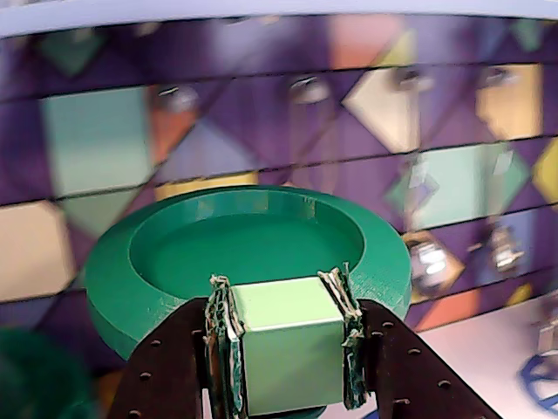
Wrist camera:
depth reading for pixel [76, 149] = 31.7 cm
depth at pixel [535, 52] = 40.9 cm
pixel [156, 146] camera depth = 33.2 cm
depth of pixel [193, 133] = 33.7 cm
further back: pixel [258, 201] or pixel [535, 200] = Pixel [535, 200]
